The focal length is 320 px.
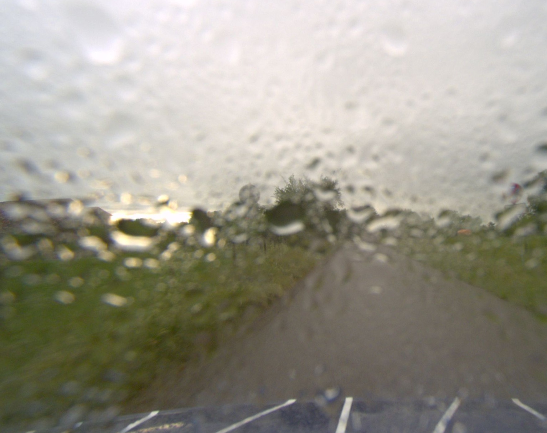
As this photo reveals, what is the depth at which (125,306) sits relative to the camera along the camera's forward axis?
586cm

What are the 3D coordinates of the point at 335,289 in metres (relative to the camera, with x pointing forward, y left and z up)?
(9.51, -1.95, -2.18)

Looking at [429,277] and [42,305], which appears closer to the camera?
[42,305]

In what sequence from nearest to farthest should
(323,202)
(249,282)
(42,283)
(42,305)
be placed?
(42,305), (249,282), (42,283), (323,202)

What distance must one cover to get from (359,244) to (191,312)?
3668 cm

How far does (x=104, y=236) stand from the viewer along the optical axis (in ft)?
159

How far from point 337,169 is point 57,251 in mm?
34059

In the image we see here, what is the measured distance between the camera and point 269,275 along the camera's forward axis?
11.0 metres

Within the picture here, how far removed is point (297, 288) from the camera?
1023cm

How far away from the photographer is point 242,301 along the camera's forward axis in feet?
22.5

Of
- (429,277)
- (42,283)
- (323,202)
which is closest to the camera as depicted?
(429,277)

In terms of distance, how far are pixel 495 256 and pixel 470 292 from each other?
576cm

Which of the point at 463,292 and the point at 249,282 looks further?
the point at 249,282

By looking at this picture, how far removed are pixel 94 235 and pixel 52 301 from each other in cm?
4127

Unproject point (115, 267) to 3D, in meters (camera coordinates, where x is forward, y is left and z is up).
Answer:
(19.09, 7.66, -2.69)

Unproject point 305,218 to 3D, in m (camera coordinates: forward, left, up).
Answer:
(25.96, -2.91, -0.19)

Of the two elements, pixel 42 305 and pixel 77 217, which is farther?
pixel 77 217

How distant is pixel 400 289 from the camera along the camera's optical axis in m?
8.61

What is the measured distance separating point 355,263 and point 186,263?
331 inches

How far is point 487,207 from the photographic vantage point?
8249mm

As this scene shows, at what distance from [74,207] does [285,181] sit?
30.7 m

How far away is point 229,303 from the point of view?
243 inches

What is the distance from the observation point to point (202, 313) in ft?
18.0
